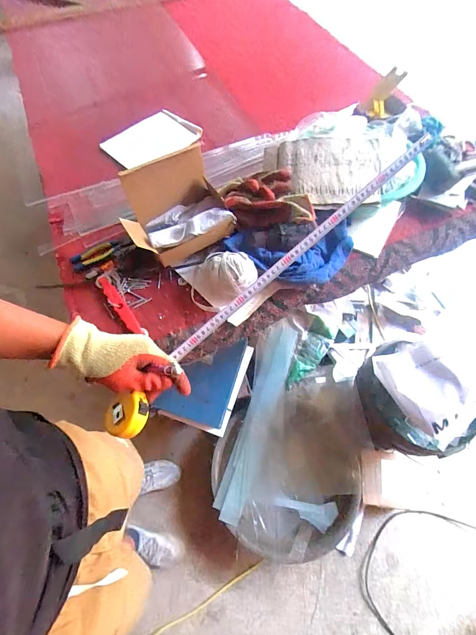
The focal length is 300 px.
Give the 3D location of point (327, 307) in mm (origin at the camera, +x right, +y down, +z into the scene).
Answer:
(386, -45, 1317)

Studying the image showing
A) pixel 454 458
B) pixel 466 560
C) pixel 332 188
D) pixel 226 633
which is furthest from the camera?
pixel 454 458

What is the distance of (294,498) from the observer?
3.708ft

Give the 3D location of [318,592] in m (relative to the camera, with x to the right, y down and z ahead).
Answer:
(0.296, 1.011, 1.121)

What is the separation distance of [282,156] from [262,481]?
111.0 centimetres

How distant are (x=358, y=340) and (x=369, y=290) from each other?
282mm

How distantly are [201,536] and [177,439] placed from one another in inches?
14.81

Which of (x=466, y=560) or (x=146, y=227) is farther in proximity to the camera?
(x=466, y=560)

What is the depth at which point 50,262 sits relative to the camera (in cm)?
191.6

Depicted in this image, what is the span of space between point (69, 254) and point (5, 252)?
1.66 meters

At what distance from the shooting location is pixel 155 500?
4.098 feet

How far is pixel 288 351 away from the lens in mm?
1333

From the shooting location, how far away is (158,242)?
0.64m

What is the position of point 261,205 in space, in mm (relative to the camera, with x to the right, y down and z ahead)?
(52, -249, 678)

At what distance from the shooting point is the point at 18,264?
1963 mm

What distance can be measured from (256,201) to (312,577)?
1.34 m

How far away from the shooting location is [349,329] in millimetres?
1471

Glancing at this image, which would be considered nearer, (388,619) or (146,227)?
(146,227)

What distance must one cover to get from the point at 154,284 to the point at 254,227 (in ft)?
0.87

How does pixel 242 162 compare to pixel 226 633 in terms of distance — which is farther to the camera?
pixel 226 633

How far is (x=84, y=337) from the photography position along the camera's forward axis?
0.44m

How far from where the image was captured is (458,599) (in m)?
1.14

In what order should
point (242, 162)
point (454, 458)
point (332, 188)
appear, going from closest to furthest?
point (332, 188)
point (242, 162)
point (454, 458)
